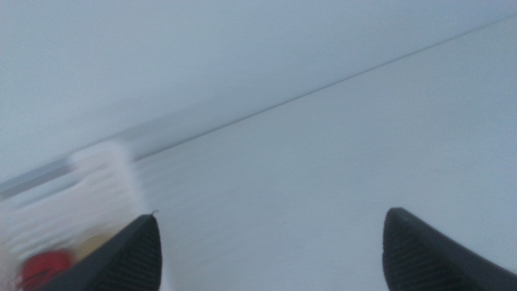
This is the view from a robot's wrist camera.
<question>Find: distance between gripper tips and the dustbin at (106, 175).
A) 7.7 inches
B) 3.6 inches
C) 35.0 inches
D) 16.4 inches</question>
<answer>D)</answer>
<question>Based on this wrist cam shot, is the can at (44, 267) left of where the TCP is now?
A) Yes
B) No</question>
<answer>A)</answer>
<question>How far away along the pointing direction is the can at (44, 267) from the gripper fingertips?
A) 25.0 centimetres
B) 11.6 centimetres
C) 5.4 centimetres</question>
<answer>A)</answer>
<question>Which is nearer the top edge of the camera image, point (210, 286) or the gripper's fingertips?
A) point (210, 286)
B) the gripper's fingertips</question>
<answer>B)</answer>
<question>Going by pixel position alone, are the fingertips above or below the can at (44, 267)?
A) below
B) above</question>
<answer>B)</answer>
